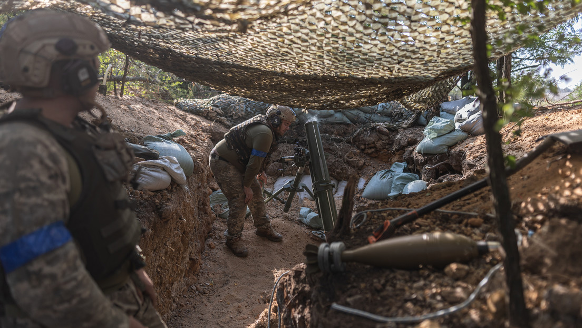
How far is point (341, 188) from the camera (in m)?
6.723
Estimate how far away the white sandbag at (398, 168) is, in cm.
539.5
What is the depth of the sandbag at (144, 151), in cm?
352.0
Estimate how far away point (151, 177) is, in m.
3.292
